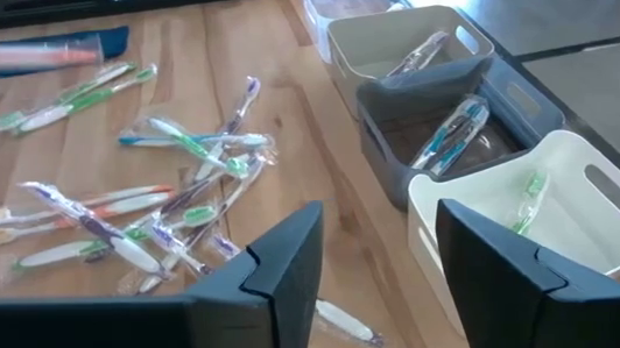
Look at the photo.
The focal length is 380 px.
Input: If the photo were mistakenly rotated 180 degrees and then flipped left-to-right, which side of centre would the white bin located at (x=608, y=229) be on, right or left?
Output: Right.
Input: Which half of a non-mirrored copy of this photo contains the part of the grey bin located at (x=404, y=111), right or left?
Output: Right.
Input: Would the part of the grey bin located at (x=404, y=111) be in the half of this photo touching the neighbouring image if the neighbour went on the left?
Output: No.
